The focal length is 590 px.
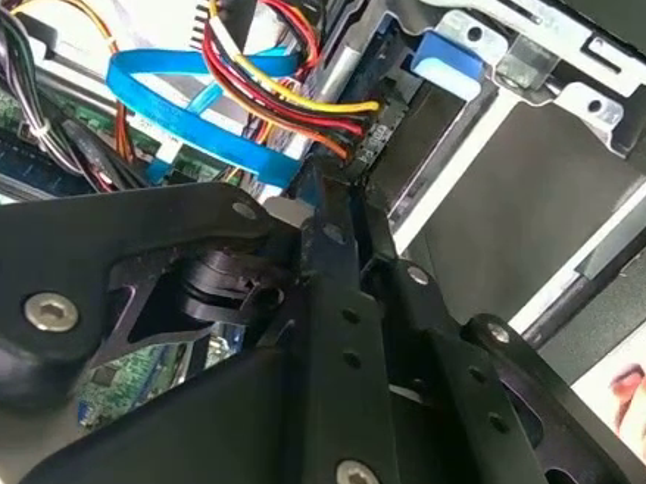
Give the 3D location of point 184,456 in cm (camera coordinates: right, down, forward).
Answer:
(-1.5, 2.4, 6.4)

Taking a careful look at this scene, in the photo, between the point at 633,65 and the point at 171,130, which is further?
the point at 171,130

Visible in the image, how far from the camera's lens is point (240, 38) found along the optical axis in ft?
0.52

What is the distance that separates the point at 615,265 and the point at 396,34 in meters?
0.08

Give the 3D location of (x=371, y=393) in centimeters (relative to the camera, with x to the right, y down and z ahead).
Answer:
(0.6, 2.0, 7.7)

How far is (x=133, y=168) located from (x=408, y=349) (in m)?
0.19

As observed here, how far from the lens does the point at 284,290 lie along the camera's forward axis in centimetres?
11.2

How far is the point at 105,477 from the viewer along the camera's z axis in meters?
0.06

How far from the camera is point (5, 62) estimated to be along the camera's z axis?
0.683 feet

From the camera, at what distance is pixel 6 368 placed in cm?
6.3

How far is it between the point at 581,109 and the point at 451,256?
0.440 ft

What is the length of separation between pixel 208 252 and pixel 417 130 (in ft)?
0.24

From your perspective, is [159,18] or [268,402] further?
[159,18]

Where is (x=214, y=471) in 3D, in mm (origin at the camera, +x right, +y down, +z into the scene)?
(-12, 25, 64)

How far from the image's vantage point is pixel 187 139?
149 millimetres

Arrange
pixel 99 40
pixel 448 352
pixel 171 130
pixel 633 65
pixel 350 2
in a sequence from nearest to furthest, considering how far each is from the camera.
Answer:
1. pixel 448 352
2. pixel 633 65
3. pixel 171 130
4. pixel 350 2
5. pixel 99 40

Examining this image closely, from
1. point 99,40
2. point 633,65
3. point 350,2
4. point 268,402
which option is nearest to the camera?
point 268,402

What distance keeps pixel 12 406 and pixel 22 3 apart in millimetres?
248

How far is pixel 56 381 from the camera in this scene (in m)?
0.07

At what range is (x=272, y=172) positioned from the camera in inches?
6.04

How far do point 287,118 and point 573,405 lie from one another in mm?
94

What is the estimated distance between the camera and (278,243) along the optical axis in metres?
0.12
